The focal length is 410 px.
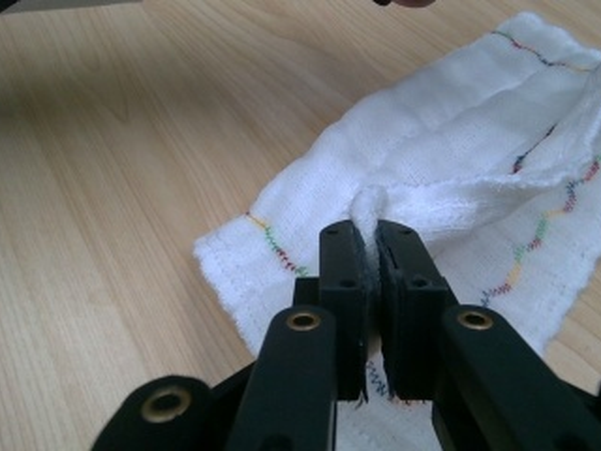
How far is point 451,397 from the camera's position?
68 mm

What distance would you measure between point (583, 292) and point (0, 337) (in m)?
0.248

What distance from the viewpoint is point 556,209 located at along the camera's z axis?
20.0 cm

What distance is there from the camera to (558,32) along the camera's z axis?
28.4 centimetres

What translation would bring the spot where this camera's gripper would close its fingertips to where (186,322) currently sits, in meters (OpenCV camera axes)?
(-0.063, 0.033, 0.058)

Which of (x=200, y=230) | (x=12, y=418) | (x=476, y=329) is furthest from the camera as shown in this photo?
(x=200, y=230)

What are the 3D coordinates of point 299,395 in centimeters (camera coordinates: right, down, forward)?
(0.0, 2.3, 5.5)

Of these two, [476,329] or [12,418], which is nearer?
[476,329]

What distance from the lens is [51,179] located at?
0.205 meters

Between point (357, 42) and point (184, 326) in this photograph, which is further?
point (357, 42)

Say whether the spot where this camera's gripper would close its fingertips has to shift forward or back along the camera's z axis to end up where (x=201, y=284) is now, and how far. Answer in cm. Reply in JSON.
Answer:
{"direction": "forward", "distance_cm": 6.7}

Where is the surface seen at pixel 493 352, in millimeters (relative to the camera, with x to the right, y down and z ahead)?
(29, 19, 60)

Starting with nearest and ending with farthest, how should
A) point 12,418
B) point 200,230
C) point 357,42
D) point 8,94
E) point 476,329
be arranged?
point 476,329
point 12,418
point 200,230
point 8,94
point 357,42

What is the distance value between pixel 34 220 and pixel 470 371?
7.80 inches

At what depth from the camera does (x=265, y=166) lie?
0.703 feet

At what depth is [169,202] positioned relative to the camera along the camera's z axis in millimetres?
200

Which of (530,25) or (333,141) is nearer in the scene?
(333,141)

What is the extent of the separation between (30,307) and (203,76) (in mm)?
154

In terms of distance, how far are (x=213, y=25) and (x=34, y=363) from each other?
0.735ft

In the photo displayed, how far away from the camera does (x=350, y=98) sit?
0.802 feet

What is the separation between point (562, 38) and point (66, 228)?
338 millimetres

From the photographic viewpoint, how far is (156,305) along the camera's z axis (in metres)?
0.173

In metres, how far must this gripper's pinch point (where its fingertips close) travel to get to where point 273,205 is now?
0.085

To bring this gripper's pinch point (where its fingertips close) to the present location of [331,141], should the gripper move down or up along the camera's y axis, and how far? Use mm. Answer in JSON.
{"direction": "up", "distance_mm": 49}

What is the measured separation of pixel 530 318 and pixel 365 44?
0.662 feet

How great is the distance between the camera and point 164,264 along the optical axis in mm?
183

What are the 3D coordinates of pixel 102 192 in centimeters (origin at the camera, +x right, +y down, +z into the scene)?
(-9.4, -1.6, 20.1)
